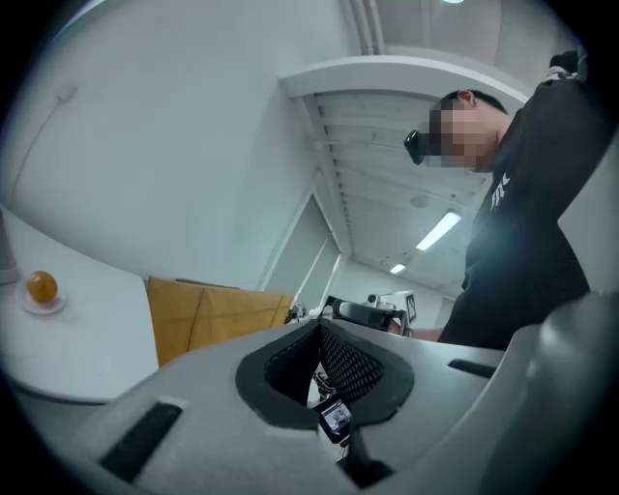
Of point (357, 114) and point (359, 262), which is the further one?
point (359, 262)

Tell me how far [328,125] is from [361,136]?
1.289 ft

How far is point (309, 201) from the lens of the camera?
2.07 metres

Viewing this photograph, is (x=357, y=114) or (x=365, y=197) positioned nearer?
(x=357, y=114)

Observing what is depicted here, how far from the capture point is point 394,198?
1942mm

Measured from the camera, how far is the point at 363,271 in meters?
4.38

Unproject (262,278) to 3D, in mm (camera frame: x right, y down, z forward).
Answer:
(-541, 362, 1536)

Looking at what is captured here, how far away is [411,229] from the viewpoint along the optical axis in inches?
91.39

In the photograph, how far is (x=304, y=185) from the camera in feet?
5.42

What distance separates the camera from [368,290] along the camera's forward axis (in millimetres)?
4167

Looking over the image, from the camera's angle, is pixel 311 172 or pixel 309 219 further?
pixel 309 219

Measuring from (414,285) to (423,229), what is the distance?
246.0 cm

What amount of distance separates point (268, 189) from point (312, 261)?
6.019 feet

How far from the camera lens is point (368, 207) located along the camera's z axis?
237.6 centimetres

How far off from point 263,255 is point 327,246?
1.98m

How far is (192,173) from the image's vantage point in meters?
0.66

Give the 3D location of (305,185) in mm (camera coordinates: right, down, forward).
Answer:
(-80, -727, 1661)

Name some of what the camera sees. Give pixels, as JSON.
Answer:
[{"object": "food", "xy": [41, 287]}]
